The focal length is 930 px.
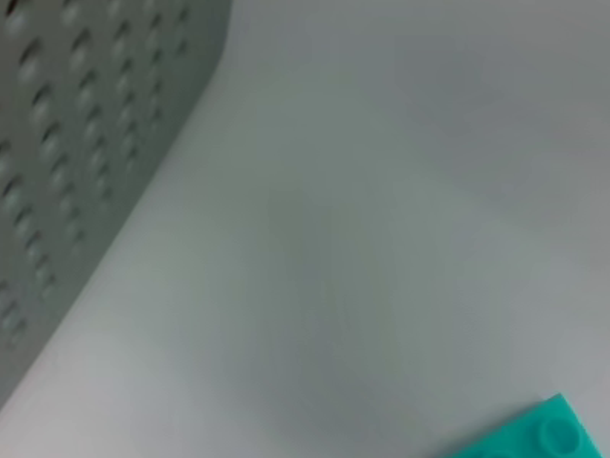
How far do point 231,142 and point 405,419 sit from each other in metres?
0.076

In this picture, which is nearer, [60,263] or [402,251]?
[60,263]

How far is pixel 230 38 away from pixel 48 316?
0.290ft

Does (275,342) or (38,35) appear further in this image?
(275,342)

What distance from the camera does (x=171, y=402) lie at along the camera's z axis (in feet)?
0.650

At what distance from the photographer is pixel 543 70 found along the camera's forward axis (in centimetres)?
24.2

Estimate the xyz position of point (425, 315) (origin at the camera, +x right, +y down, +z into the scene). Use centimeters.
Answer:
(2.7, 2.0, 21.4)

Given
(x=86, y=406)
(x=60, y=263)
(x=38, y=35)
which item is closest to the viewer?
(x=38, y=35)

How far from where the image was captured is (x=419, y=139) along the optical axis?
23.0 cm

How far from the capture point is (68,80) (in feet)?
0.425

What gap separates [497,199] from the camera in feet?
0.745

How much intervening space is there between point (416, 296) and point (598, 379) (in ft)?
0.145

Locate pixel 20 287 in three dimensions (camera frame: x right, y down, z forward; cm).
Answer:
(-4.8, 1.0, 15.4)

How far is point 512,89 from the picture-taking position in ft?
0.784

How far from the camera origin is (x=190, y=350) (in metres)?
0.203

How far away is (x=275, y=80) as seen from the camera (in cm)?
23.0

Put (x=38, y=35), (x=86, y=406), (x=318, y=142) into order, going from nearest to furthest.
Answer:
1. (x=38, y=35)
2. (x=86, y=406)
3. (x=318, y=142)

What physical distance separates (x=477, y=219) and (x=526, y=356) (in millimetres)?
34

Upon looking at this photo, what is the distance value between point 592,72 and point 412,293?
0.078m

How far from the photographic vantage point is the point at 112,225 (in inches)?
7.62

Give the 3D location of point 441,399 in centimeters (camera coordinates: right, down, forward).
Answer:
(3.0, 3.8, 20.7)

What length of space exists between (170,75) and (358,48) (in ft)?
0.234

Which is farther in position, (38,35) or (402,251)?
(402,251)
